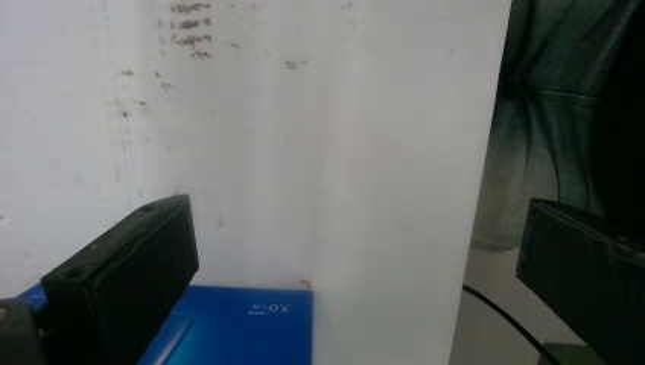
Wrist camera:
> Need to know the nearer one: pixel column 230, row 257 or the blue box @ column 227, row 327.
The blue box @ column 227, row 327.
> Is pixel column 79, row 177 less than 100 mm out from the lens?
No.
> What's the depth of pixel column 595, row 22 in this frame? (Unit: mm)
Approximately 341 mm.
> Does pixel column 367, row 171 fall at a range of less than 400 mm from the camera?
Yes.
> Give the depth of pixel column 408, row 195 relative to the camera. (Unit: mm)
Approximately 282 mm.
